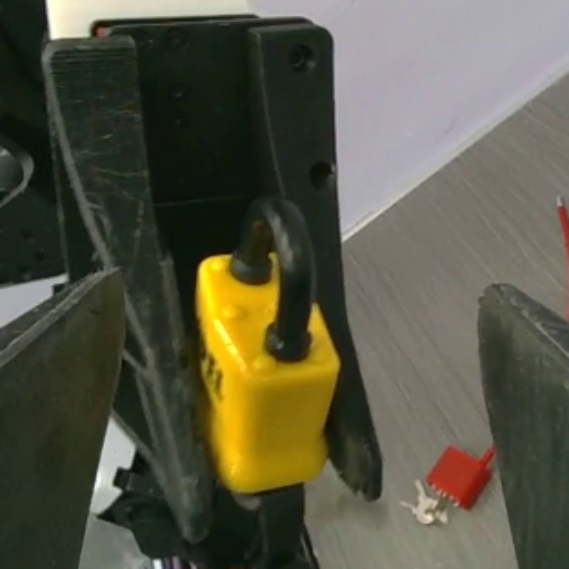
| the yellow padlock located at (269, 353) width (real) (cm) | 3.0 |
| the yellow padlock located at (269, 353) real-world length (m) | 0.065 |
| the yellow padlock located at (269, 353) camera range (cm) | 17.1 |
